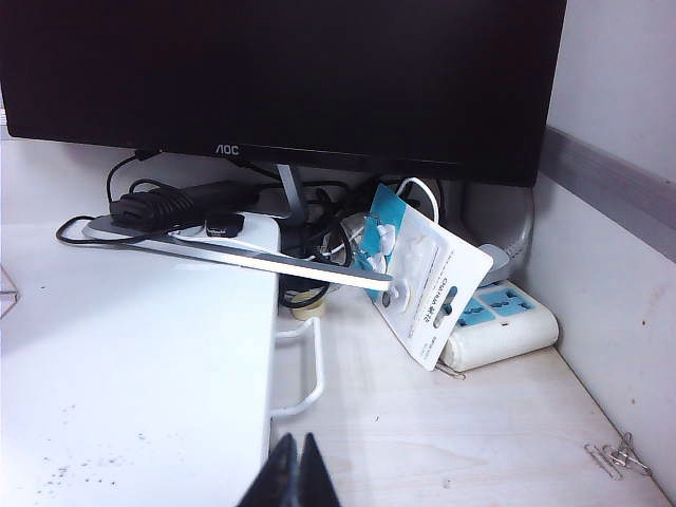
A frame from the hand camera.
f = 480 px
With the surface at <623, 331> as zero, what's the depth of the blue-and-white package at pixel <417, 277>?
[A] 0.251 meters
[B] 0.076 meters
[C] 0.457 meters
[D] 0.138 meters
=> B
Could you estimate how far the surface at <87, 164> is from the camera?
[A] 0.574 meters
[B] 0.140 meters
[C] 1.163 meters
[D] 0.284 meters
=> A
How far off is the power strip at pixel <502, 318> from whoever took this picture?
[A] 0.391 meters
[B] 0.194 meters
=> A
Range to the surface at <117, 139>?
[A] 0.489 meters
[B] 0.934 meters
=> A
